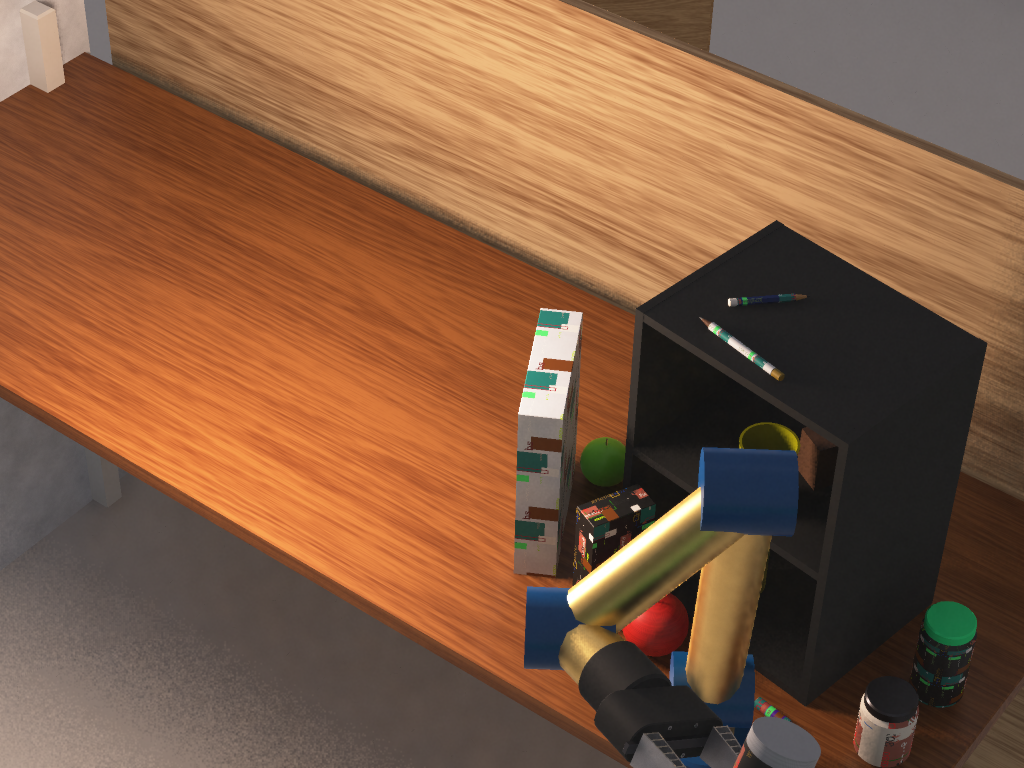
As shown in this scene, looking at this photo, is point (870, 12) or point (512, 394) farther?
point (870, 12)

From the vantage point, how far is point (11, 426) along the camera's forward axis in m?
3.922

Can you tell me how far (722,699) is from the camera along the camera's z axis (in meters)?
2.456

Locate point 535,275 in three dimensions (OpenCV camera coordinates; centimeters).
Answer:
(3.5, -16.0, 323.9)

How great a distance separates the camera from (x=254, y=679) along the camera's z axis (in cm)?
388.6

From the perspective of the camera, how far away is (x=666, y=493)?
2.760 m

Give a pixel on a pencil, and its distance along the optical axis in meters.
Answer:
(765, 299), 2.515 meters

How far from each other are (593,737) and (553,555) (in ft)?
0.846

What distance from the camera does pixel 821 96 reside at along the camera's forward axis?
5.309 meters

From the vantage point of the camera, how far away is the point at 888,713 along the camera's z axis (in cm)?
249.7

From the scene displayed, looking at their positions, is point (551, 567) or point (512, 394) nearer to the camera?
point (551, 567)

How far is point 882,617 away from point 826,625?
0.141m

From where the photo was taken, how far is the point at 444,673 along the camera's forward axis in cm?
390.5

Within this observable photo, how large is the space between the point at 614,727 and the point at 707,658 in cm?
31.2

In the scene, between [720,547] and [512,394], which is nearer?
[720,547]

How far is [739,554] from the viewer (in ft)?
7.205

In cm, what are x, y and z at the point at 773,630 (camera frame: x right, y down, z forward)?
(32.2, 30.3, 270.2)

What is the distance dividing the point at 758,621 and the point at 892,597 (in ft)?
0.558

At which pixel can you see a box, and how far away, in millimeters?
(547, 442), 2625 millimeters
